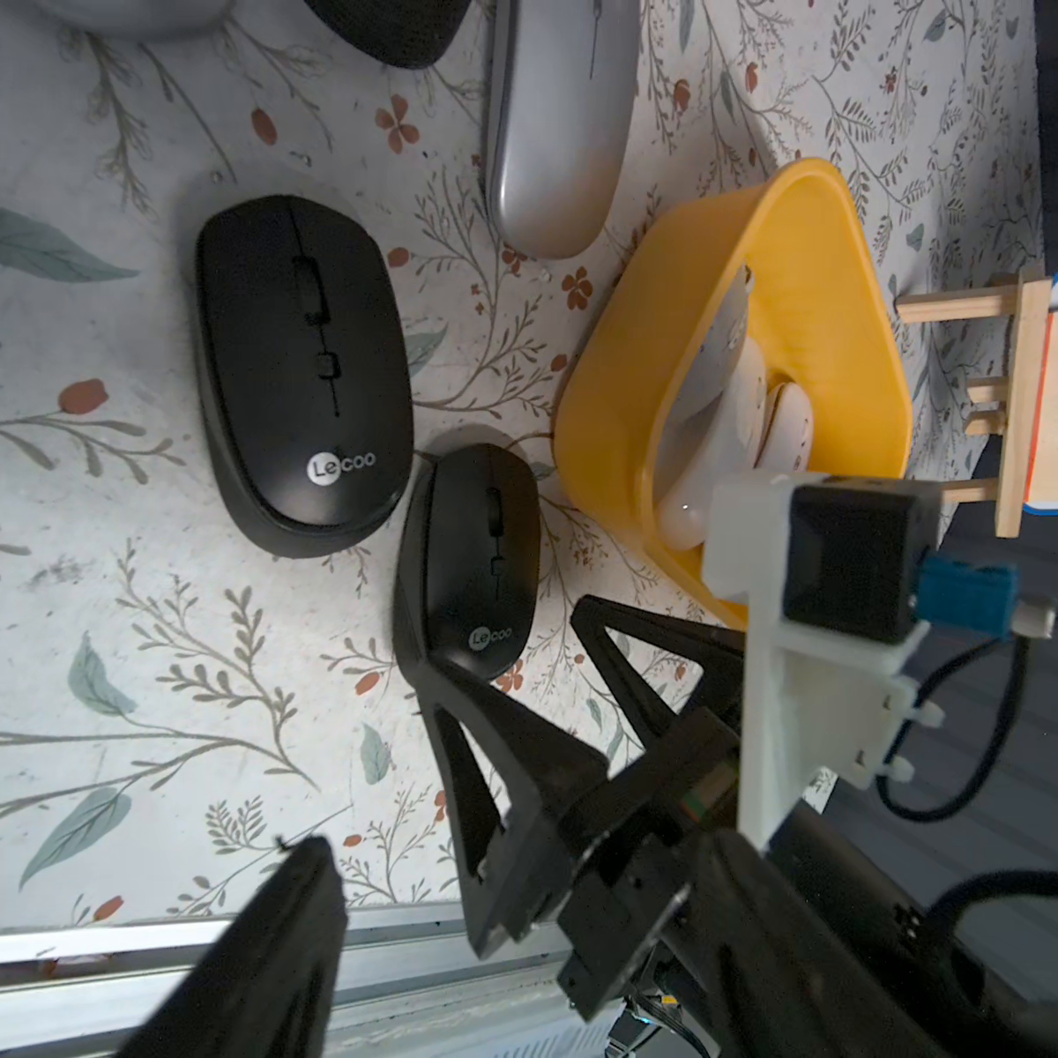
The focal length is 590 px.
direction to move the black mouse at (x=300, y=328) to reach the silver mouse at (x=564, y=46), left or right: right
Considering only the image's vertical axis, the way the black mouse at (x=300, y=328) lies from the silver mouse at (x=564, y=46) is down.
